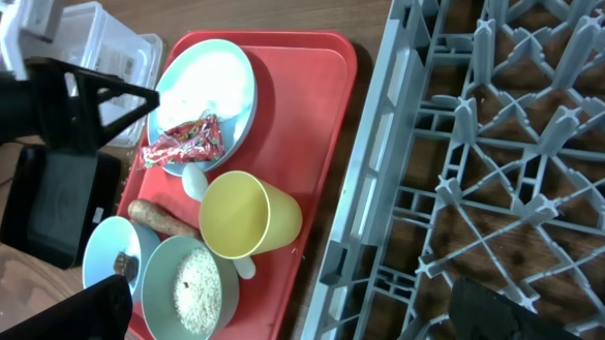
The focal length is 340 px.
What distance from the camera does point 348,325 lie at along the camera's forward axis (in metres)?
0.280

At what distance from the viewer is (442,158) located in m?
0.294

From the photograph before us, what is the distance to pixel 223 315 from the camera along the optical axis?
33.3 cm

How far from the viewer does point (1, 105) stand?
249 millimetres

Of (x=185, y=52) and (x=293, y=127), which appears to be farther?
(x=185, y=52)

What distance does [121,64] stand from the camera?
18.63 inches

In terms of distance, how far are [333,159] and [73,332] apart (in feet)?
0.950

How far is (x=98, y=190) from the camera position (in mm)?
479

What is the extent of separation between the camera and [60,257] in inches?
20.86

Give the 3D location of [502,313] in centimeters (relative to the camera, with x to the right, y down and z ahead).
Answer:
(4.4, 3.2, 7.5)

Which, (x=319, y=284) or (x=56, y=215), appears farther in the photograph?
(x=56, y=215)

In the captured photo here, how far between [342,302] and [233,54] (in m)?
0.319

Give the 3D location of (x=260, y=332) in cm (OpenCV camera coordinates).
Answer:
(-4.4, 16.8, 34.5)

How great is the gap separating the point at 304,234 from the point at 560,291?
0.203 m

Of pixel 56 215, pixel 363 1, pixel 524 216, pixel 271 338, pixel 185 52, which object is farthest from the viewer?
pixel 56 215

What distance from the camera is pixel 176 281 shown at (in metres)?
0.390

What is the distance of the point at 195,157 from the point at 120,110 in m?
0.182

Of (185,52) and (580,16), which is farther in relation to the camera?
(185,52)

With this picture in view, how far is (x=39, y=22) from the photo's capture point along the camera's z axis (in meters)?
0.262

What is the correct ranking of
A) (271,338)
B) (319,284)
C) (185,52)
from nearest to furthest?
1. (319,284)
2. (271,338)
3. (185,52)

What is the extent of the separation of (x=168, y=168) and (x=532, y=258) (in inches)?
15.44

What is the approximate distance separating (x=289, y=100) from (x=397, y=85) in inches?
6.01

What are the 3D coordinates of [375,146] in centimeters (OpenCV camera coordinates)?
(5.6, -1.8, 26.1)
